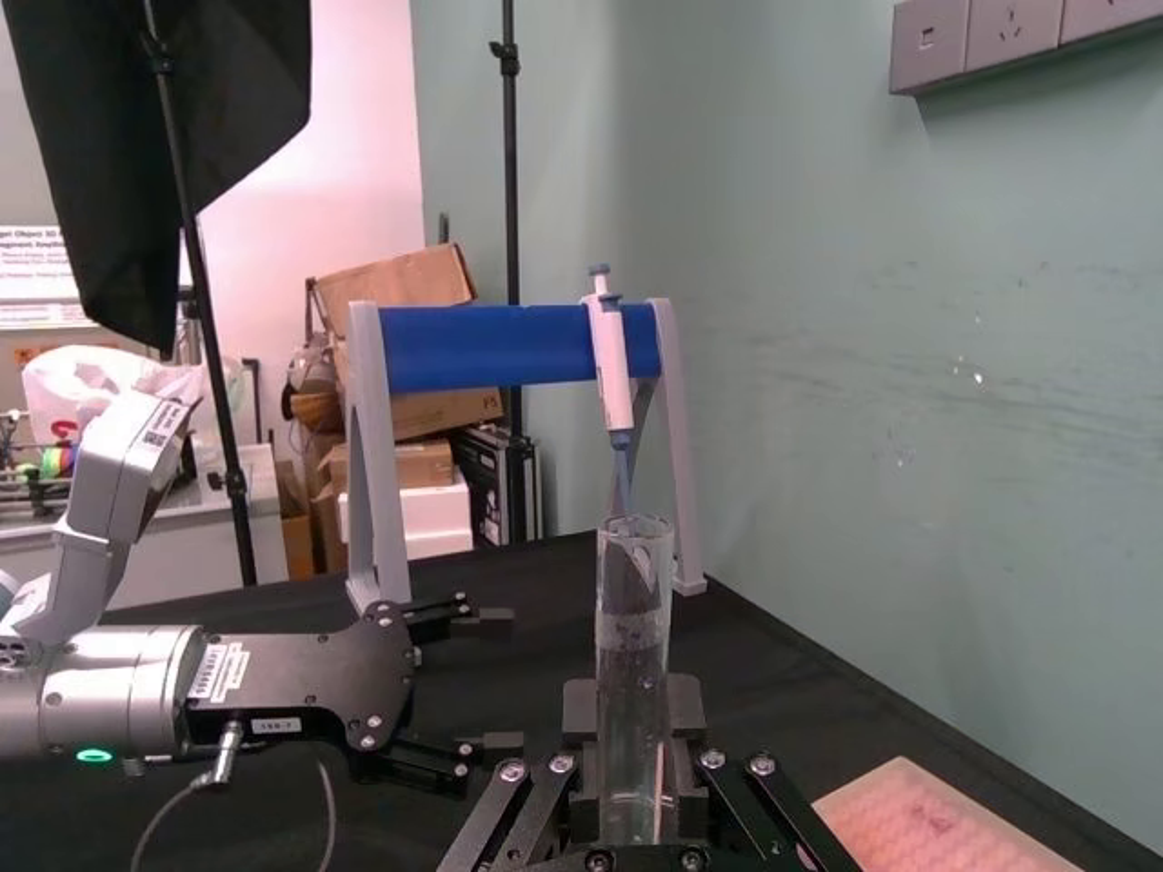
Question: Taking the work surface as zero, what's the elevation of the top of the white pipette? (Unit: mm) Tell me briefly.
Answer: It reaches 298 millimetres.

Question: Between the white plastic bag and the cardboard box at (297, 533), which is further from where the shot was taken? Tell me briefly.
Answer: The cardboard box is further away.

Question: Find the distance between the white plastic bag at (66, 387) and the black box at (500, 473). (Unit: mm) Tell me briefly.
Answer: Roughly 851 millimetres in a straight line.

